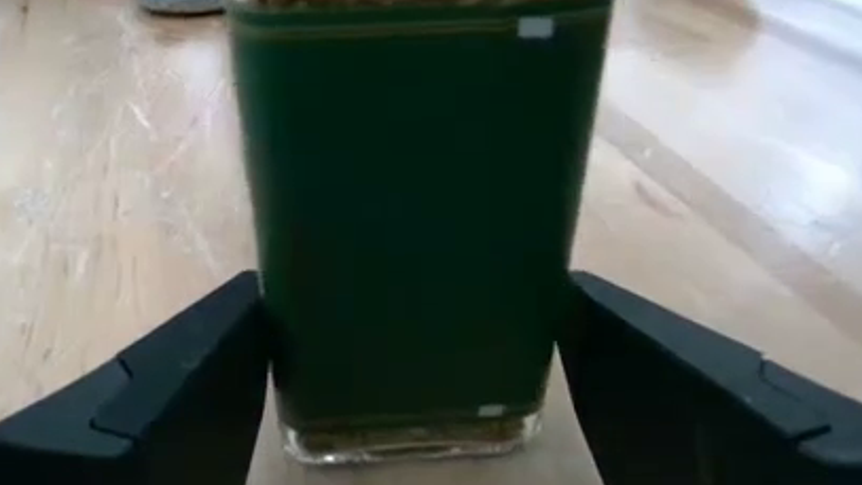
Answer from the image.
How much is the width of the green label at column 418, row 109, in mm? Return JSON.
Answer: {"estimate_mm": 41}
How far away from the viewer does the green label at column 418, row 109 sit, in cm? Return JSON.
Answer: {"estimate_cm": 7.8}
